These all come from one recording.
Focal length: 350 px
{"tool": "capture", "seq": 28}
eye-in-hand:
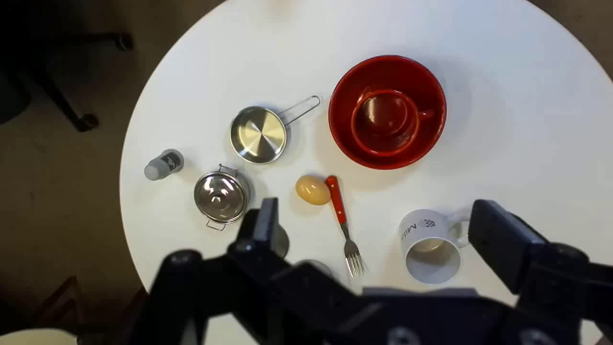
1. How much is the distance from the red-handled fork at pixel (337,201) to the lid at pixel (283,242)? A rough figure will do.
14 cm
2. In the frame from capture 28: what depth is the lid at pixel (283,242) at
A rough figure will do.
65 cm
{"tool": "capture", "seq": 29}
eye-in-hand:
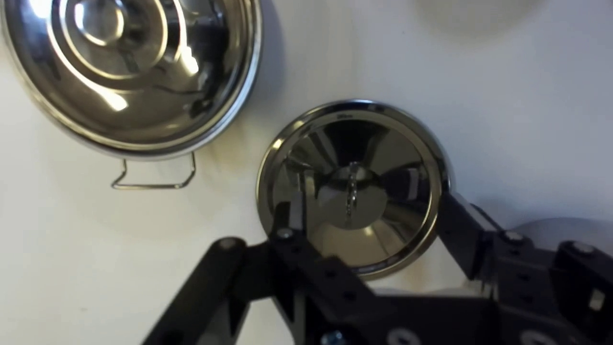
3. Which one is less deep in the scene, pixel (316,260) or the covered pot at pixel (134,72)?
Pixel (316,260)
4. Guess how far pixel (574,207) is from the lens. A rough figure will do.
18 cm
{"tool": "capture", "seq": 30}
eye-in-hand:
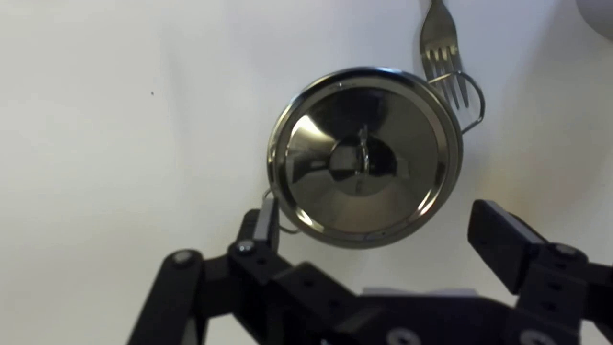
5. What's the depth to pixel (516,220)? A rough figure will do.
14 cm
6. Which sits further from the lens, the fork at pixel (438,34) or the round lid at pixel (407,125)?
The fork
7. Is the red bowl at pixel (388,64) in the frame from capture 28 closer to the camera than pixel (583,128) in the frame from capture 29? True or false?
False
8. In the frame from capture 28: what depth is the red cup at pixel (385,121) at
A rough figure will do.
55 cm
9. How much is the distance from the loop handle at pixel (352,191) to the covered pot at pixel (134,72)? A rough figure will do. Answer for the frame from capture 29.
11 cm
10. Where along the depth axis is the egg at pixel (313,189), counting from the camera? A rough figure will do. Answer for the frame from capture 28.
57 cm
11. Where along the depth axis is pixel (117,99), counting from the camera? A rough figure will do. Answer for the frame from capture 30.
24 cm
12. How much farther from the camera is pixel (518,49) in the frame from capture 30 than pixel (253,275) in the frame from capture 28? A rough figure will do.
13 cm
